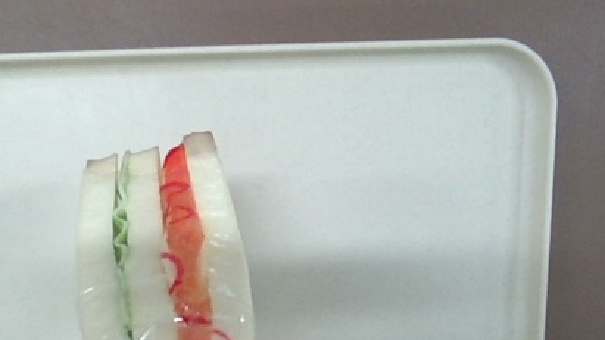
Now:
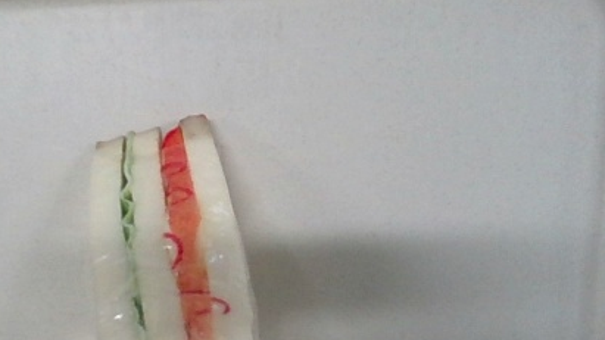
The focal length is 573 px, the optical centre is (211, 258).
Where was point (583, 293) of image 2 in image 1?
[505, 301]
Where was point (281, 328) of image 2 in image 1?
[267, 332]
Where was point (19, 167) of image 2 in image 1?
[56, 201]
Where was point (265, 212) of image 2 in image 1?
[254, 238]
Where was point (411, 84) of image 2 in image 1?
[368, 137]
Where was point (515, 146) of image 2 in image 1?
[450, 186]
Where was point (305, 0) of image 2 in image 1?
[286, 72]
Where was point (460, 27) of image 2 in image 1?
[405, 93]
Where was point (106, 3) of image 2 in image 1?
[129, 72]
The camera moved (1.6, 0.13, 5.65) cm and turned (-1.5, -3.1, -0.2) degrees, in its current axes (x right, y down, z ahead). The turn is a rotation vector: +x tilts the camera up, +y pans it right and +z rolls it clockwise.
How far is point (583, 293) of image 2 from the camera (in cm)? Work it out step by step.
In image 1: (505, 301)
Lens distortion: small
Corrected for the turn = (505, 301) rotated by (1.5, 3.1, 0.2) degrees = (545, 288)
Shift in x = 545 − 583 = -38 px
Pixels from centre = 545 − 211 = 334 px
Depth = (focal length × move right − pixels from centre × move ahead) ÷ shift = (573 × 1.6 − 334 × 5.65) ÷ (-38) = (916.8 − 1887.1) ÷ (-38) = -970.3 ÷ (-38) = 25.5 cm
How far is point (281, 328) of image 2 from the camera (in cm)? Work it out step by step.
In image 1: (267, 332)
Lens distortion: small
Corrected for the turn = (267, 332) rotated by (1.5, 3.1, 0.2) degrees = (298, 317)
Shift in x = 298 − 281 = 17 px
Pixels from centre = 298 − 211 = 87 px
Depth = (focal length × move right − pixels from centre × move ahead) ÷ shift = (573 × 1.6 − 87 × 5.65) ÷ 17 = (916.8 − 491.55) ÷ 17 = 425.25 ÷ 17 = 25.0 cm
